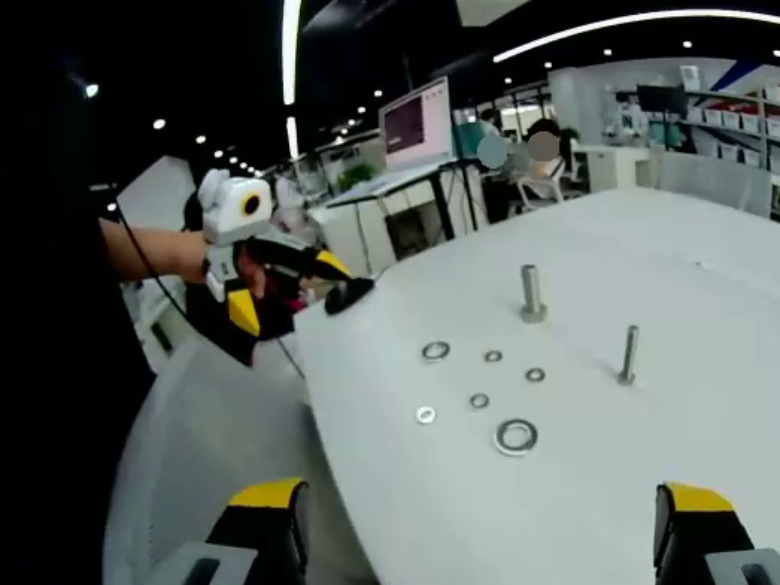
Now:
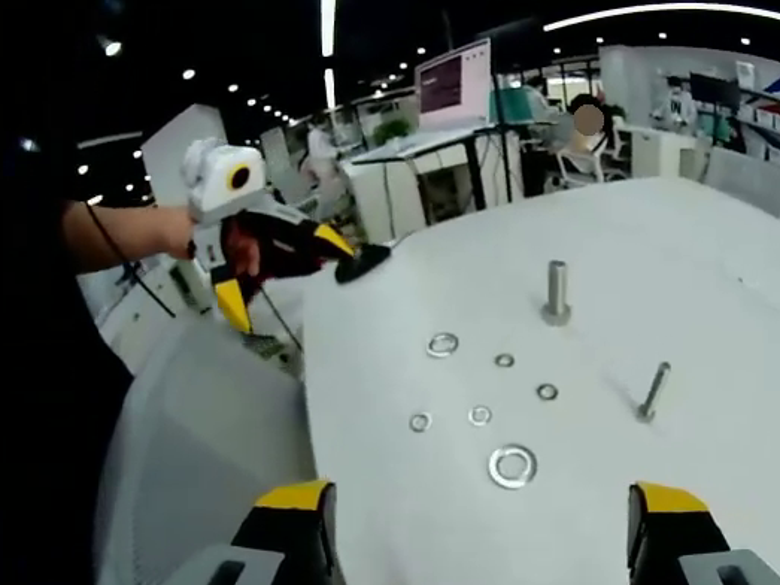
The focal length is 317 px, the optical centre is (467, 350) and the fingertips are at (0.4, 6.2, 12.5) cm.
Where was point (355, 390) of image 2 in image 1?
[360, 399]
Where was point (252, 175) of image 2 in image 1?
[261, 203]
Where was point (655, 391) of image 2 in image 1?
[630, 353]
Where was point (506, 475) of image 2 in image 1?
[510, 446]
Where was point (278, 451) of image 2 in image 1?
[292, 460]
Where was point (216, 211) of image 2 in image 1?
[230, 233]
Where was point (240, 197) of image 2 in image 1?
[251, 224]
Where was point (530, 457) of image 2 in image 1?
[530, 428]
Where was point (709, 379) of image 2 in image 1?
[680, 345]
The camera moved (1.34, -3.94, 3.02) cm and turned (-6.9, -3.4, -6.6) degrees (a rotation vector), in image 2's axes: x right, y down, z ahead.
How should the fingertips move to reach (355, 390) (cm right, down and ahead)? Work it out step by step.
Match in image 1: (360, 399)
Lens distortion: small
With the camera's turn undone = (360, 399) rotated by (6.9, 3.4, 6.6) degrees = (379, 349)
Shift in y = 349 - 390 = -41 px
Pixels from centre = 349 - 350 = -1 px
Depth = (focal length * move down - pixels from centre * move ahead) / shift = (317 * (-3.94) - (-1) * 3.02) / (-41) = (-1248.98 - (-3.02)) / (-41) = -1245.96 / (-41) = 30.4 cm
Right of the camera: about -11.3 cm
Down from the camera: about 4.0 cm
Offset = (right, down, depth) - fingertips = (-11.3, 4.0, 30.4) - (0.4, 6.2, 12.5) = (-11.7, -2.2, 17.9) cm
Between the fingers? no
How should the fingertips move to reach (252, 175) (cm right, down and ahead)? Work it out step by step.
Match in image 1: (261, 203)
Lens distortion: too large to triangulate
Depth: about 17.6 cm
Right of the camera: about -16.8 cm
Down from the camera: about -13.7 cm
Offset = (right, down, depth) - fingertips = (-16.8, -13.7, 17.6) - (0.4, 6.2, 12.5) = (-17.2, -19.9, 5.1) cm
Between the fingers? no
